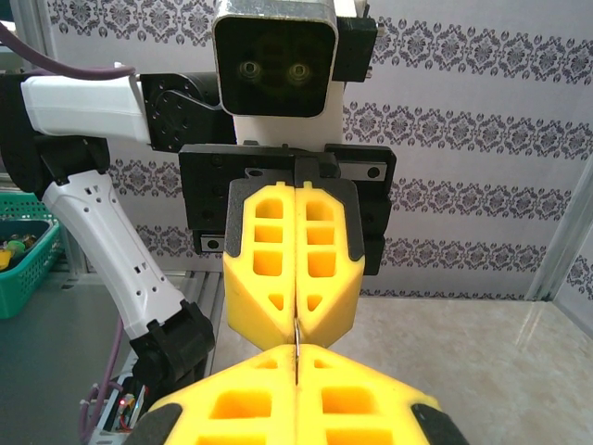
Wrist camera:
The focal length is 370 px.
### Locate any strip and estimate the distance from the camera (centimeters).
(x=296, y=332), 10.7 cm

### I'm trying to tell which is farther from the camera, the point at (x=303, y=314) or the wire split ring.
Wire split ring not found

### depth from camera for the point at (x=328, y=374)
About 7.4 cm

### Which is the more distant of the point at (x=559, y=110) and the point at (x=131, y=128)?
The point at (x=559, y=110)

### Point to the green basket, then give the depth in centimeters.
(x=22, y=263), 58.5 cm

